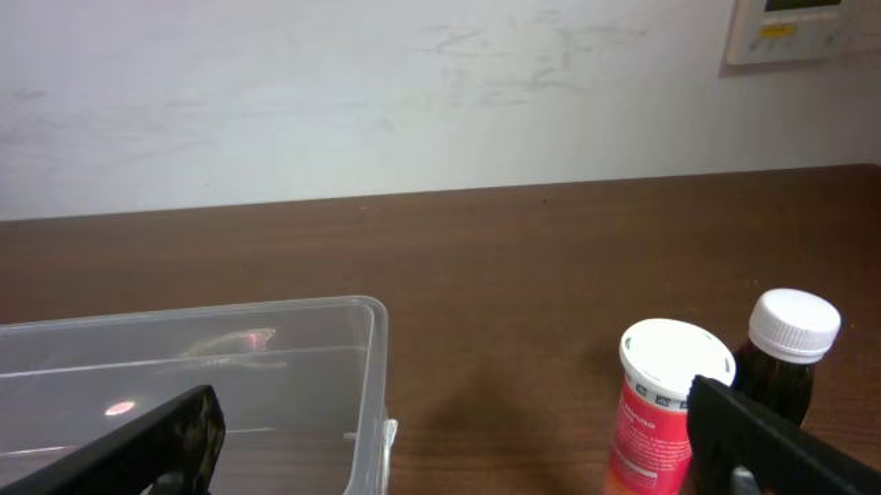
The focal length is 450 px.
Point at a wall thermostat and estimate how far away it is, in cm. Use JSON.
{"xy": [788, 29], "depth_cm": 51.8}
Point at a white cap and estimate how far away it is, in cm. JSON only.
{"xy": [793, 321], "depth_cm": 19.2}
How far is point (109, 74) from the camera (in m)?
0.560
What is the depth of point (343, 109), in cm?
58.1
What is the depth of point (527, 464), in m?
0.262
